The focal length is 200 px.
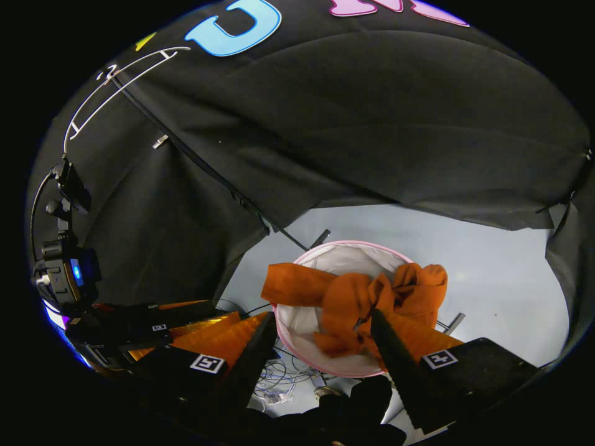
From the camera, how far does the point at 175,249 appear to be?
40.30 inches

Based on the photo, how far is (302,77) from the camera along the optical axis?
0.390 meters

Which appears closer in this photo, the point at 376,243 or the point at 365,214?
the point at 376,243

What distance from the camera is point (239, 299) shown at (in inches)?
46.54

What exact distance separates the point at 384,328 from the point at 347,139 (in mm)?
611

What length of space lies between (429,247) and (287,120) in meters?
0.748

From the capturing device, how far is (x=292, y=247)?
1.098 m

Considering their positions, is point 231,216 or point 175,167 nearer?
point 175,167

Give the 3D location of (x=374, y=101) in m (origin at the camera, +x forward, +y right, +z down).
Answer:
(0.397, 0.188, -0.361)

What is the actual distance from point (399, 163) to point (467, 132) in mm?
274

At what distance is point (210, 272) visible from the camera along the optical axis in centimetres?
131.6

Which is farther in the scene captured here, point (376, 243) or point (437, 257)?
point (376, 243)

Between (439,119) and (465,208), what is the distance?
455 millimetres

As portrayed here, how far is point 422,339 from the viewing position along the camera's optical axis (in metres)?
0.080

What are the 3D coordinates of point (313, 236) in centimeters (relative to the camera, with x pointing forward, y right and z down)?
(105.6, 8.4, 7.9)

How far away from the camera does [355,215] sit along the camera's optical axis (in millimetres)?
970

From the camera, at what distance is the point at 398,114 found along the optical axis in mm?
403

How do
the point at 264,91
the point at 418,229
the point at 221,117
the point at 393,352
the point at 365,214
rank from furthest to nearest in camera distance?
the point at 365,214 → the point at 418,229 → the point at 221,117 → the point at 264,91 → the point at 393,352

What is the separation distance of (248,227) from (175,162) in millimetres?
597

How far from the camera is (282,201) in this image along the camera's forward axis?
1.032m

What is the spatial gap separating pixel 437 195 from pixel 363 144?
371 mm

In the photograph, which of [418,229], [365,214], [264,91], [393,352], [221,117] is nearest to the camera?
[393,352]

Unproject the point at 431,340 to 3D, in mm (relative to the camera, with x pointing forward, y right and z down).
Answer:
(76, 75, 78)
